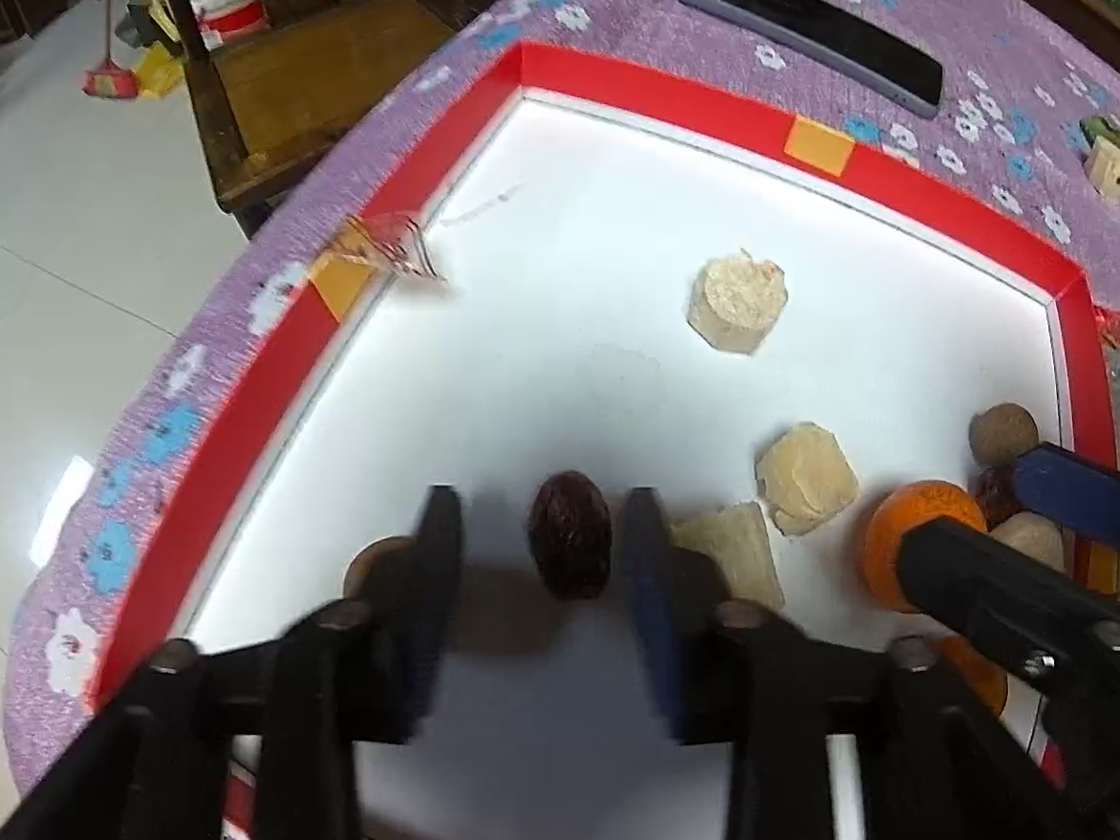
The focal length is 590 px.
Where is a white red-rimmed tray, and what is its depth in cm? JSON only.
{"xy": [572, 189], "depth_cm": 20.2}
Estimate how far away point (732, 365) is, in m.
0.168
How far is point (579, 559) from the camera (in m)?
0.107
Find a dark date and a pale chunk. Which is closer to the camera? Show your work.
Dark date: pixel (567, 522), depth: about 11.0 cm
Pale chunk: pixel (737, 293), depth: about 15.8 cm
Depths: 11.0 < 15.8
Closer: dark date
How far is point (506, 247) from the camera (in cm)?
18.7
